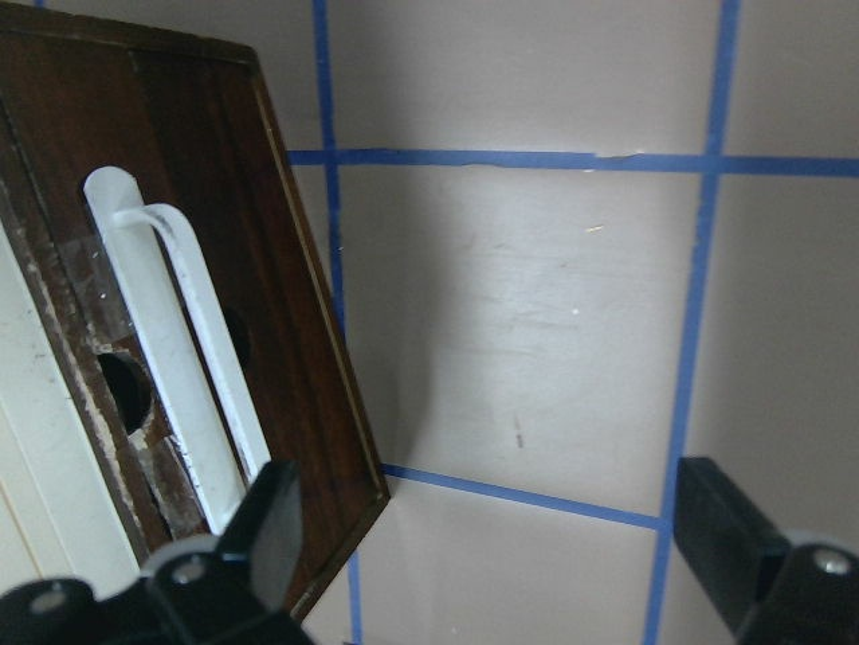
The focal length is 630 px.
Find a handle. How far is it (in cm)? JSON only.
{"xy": [126, 222], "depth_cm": 28.6}
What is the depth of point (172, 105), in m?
0.340
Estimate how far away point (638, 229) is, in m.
0.370
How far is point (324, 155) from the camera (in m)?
0.421
